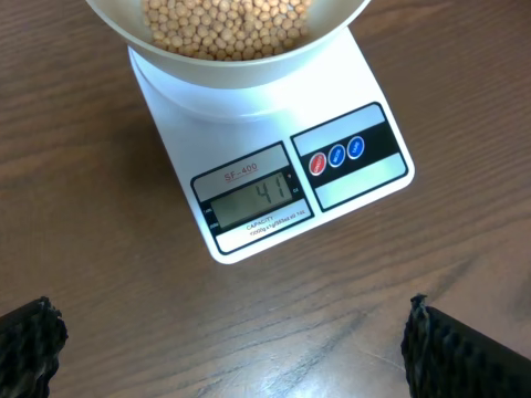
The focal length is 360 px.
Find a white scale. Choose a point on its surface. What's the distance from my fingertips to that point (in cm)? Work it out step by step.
Where the fingertips would meet: at (233, 326), depth ≈ 9.5 cm
White scale: at (289, 150), depth ≈ 24.4 cm
Ahead = object depth - fingertip depth = 24.4 - 9.5 = 14.9 cm
Right of the fingertips ≈ 3.6 cm
Down from the fingertips ≈ -6.7 cm
Distance = √(ahead² + right² + down²) = √(14.9² + 3.6² + (-6.7)²) = 16.7 cm
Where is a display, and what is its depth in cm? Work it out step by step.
Location: (261, 195)
Edges: (216, 215), (286, 185)
Span in pixels = √((286 - 216)² + (215 - 185)²) = 76 px
Physical span ≈ 5.1 cm
Distance from the camera = focal length × physical span / span in pixels = 360 × 5.1 / 76 = 24.2 cm
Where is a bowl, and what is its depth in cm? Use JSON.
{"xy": [207, 70], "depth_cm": 16.7}
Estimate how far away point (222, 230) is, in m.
0.238
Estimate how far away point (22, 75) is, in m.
0.268
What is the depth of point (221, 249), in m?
0.237
